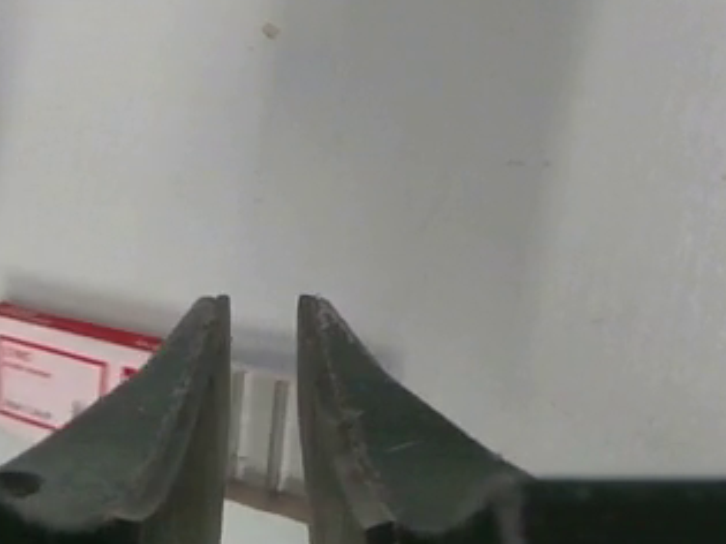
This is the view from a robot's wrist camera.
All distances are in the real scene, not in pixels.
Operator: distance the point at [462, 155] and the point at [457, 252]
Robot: approximately 2.5 cm
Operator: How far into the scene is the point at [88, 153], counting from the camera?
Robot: approximately 26.7 cm
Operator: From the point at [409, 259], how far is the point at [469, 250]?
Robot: approximately 1.6 cm
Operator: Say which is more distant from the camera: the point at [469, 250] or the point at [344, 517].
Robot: the point at [469, 250]
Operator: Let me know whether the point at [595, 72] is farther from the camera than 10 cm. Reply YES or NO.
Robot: YES
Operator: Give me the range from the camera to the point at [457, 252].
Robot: approximately 23.6 cm
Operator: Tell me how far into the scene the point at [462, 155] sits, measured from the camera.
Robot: approximately 23.1 cm
